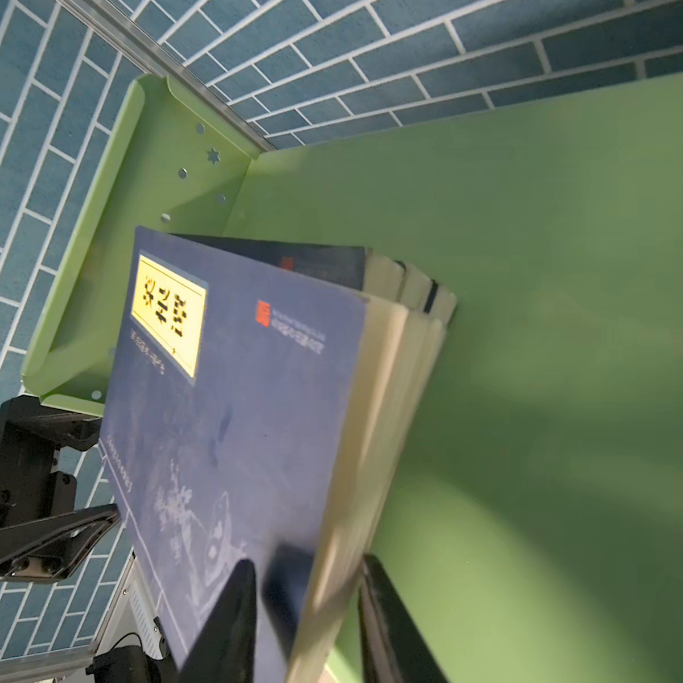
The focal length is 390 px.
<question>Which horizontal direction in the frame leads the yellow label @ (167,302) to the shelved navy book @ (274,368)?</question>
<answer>Right.</answer>
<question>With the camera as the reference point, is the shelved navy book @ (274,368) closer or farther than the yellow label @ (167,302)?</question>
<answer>Closer.</answer>
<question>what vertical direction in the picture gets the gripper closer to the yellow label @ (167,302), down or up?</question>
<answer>Up.</answer>
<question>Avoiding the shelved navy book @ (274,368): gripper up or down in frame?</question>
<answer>Down.</answer>
